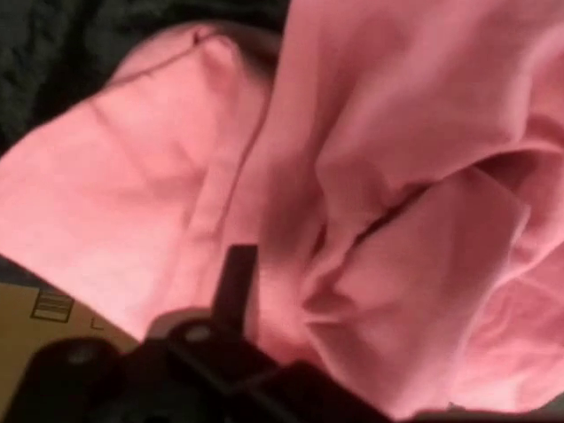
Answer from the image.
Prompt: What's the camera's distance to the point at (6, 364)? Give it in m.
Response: 0.662 m

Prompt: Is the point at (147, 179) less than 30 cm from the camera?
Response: yes

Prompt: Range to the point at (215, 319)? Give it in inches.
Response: 4.8 in

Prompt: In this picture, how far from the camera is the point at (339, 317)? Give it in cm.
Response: 16.0 cm

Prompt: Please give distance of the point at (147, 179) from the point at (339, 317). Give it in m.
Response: 0.069 m

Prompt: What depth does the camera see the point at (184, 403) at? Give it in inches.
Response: 4.5 in

